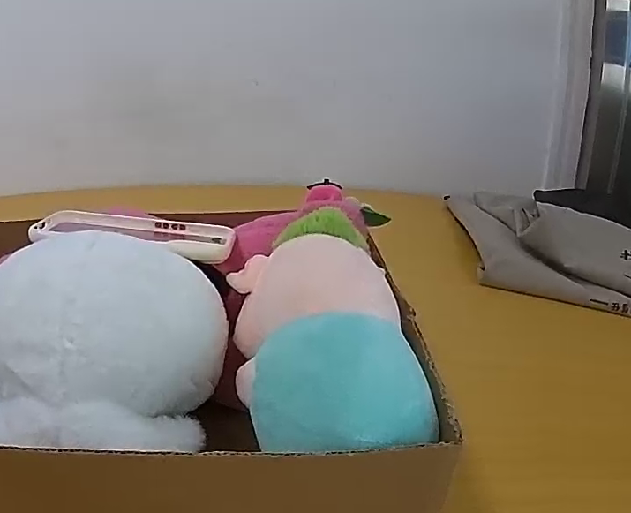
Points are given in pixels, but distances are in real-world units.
the spot at x=80, y=392 → the spot at x=508, y=217 length: 68 centimetres.
the spot at x=379, y=243 to the spot at x=436, y=113 dist: 36 centimetres.
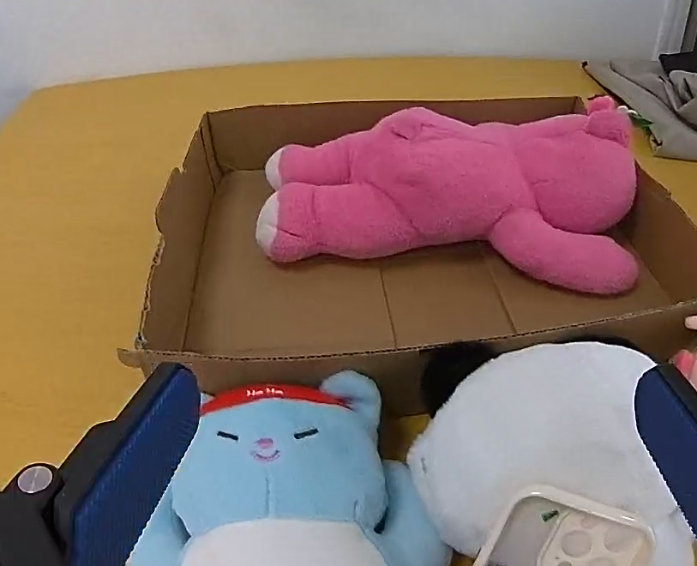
the spot at x=152, y=178 → the spot at x=273, y=38 length: 42 centimetres.
the spot at x=243, y=117 to the spot at x=476, y=75 dist: 50 centimetres.
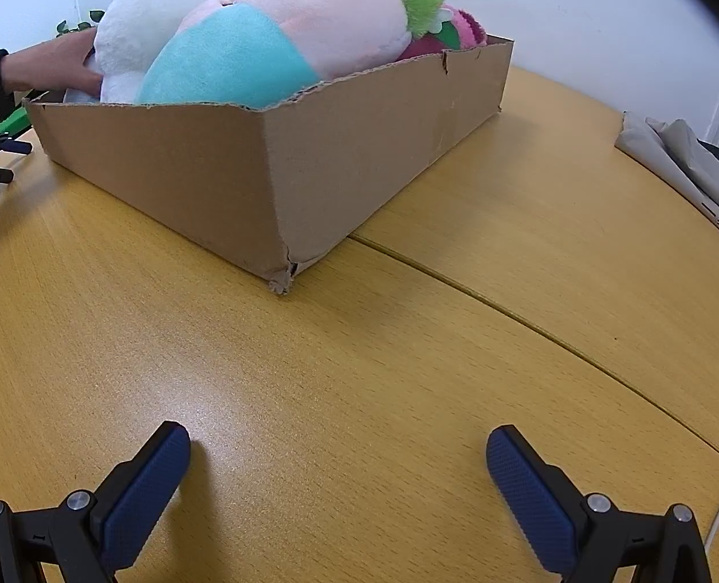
the spot at x=633, y=396 → the spot at x=94, y=576 length: 20 centimetres.
the spot at x=230, y=429 to the spot at x=178, y=342 dist: 5 centimetres.
